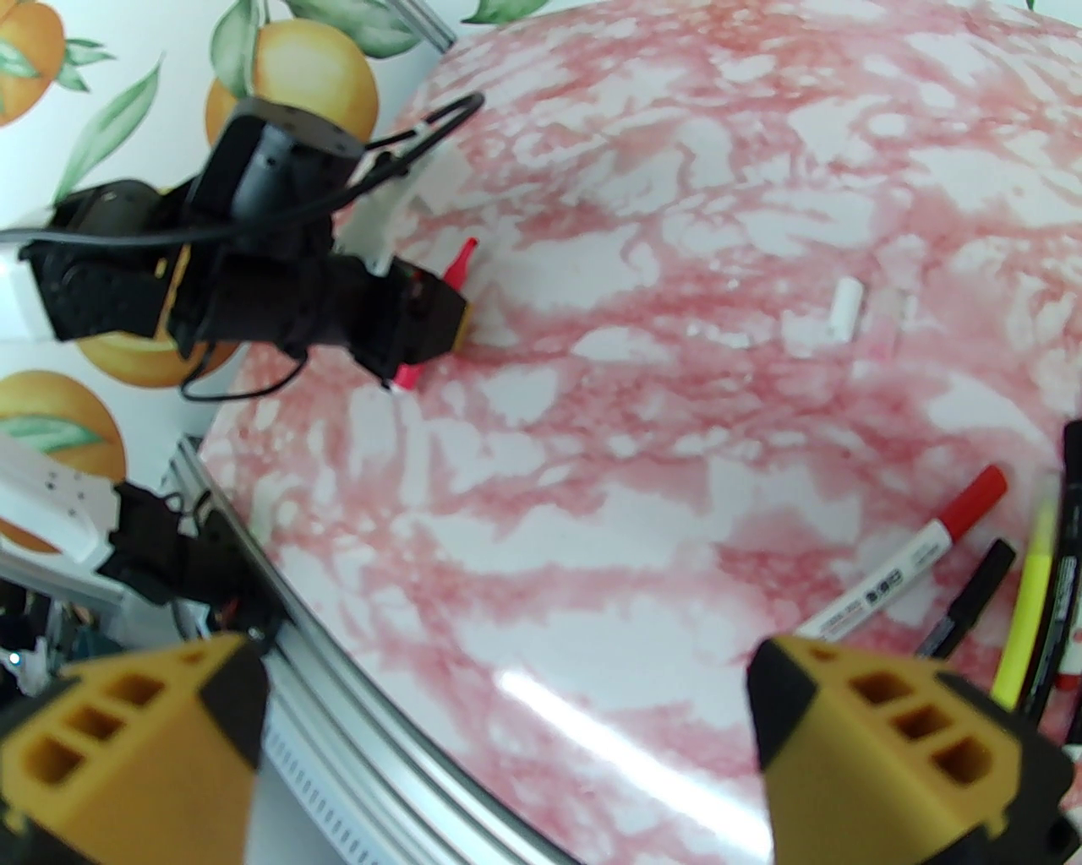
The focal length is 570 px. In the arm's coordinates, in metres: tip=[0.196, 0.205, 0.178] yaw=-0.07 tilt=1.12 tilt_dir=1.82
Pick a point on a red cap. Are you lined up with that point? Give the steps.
Red cap: at (959, 512)
Where the gripper would land, going straight down: (735, 684)
Error right in the image ≈ 0.116 m
Error up in the image ≈ 0.045 m
Image right, in the arm's axes = (cos(yaw), sin(yaw)) = (cos(-0.07), sin(-0.07)) = (0.998, -0.070)
Image up, in the arm's axes = (-sin(yaw), cos(yaw)) = (0.070, 0.998)
Move = error right × image right + error up × image up = 0.116 × (0.998, -0.070) + 0.045 × (0.070, 0.998) = (0.119, 0.037) m
Goal = tip + move = (0.196, 0.205) + (0.119, 0.037) = (0.315, 0.242) m
Distance to move = √(0.119² + 0.037²) = 0.125 m
Lined up (within 0.02 m)? 0.125 ≥ 0.02, so no
